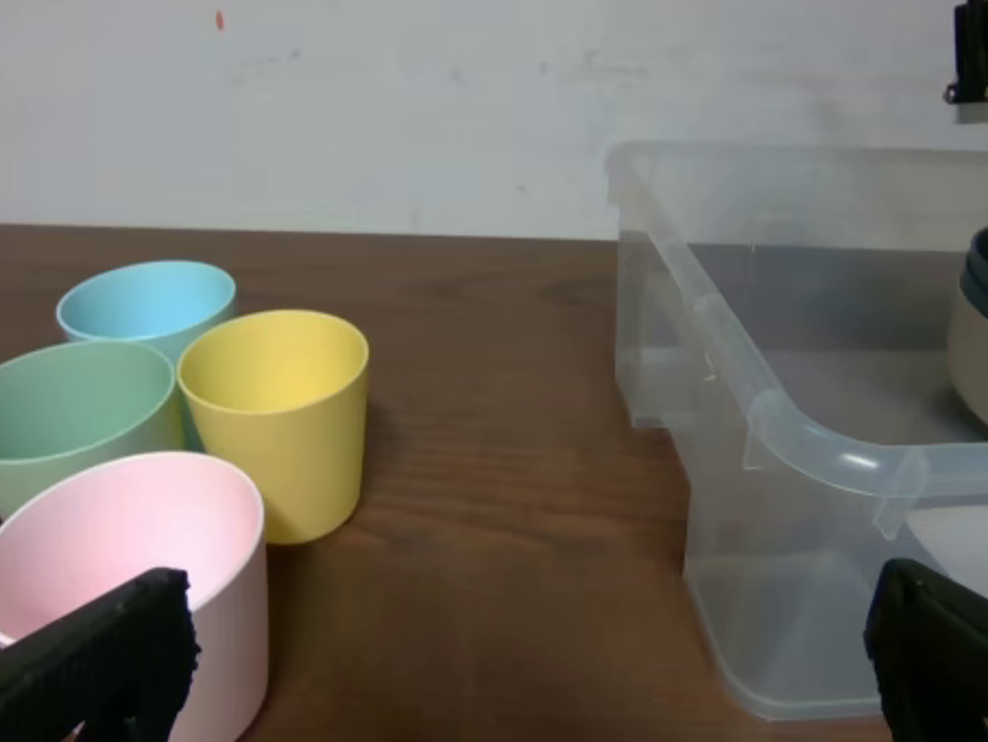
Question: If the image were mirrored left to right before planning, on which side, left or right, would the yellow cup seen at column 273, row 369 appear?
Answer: right

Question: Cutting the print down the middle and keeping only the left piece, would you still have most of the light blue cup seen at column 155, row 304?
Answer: yes

